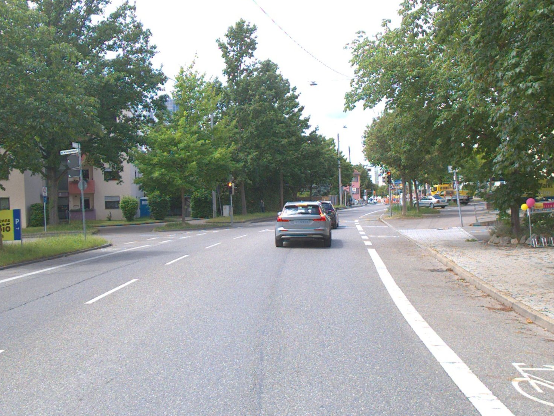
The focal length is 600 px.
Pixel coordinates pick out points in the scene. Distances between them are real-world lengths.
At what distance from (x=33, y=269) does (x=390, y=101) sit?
12.7 m

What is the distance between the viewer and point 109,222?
56623 millimetres

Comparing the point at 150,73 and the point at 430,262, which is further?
the point at 150,73

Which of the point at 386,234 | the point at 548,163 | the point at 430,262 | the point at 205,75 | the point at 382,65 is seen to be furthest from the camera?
the point at 205,75

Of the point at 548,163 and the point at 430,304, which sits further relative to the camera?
the point at 548,163

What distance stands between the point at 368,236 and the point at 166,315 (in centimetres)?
1743

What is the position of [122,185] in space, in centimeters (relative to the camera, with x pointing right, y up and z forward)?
(-1550, 214, 6004)

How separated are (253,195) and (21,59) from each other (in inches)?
2048

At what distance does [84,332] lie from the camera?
715 centimetres

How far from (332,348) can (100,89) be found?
1524 inches

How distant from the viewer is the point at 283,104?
58.0 meters

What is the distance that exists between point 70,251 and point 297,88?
49338 mm

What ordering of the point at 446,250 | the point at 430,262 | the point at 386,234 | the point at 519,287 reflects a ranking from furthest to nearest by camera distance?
1. the point at 386,234
2. the point at 446,250
3. the point at 430,262
4. the point at 519,287

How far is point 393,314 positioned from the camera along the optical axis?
8.43m

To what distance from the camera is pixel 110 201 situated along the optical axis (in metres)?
60.0

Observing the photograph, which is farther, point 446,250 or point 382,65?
point 382,65

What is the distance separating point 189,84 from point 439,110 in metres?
27.5

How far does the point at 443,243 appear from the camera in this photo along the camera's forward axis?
2112 centimetres

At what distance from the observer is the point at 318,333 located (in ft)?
23.3

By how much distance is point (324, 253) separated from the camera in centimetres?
1778

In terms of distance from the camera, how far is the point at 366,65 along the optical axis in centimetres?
1878

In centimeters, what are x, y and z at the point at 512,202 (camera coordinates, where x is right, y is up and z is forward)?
(751, 17, 1938)

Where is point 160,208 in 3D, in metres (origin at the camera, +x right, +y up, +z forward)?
(-11.28, -0.02, 58.39)
